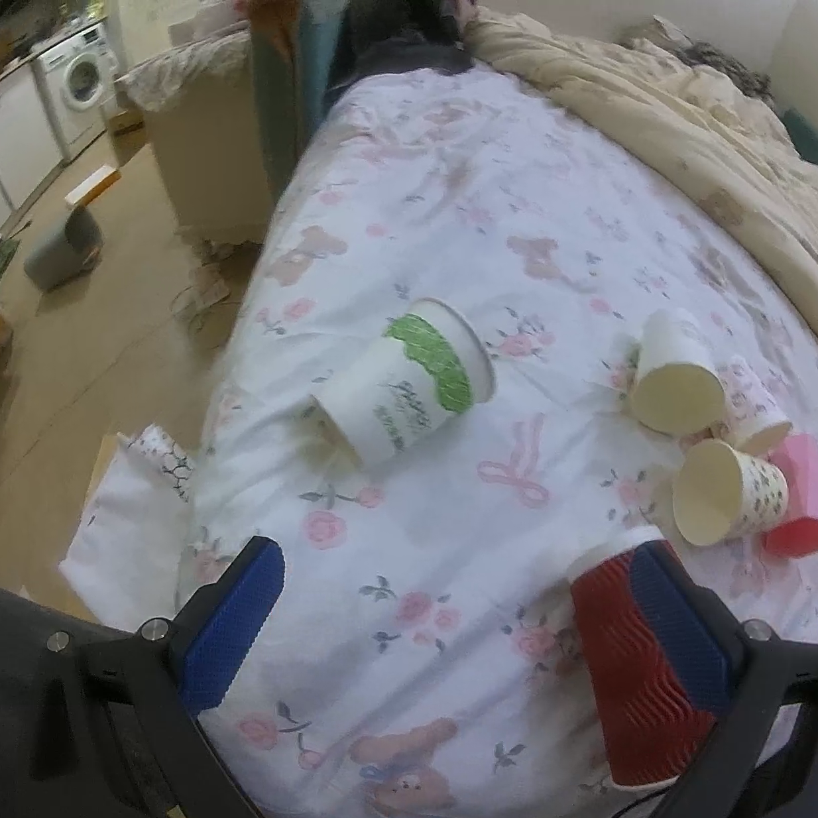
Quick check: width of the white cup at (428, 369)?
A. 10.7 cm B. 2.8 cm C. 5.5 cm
C
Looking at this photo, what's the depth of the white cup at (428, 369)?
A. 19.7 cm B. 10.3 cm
A
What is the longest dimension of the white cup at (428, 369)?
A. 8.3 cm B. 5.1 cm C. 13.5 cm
A
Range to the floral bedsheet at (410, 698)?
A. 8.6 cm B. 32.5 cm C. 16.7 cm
C
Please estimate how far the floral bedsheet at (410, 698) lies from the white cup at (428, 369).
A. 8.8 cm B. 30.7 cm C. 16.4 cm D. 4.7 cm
C
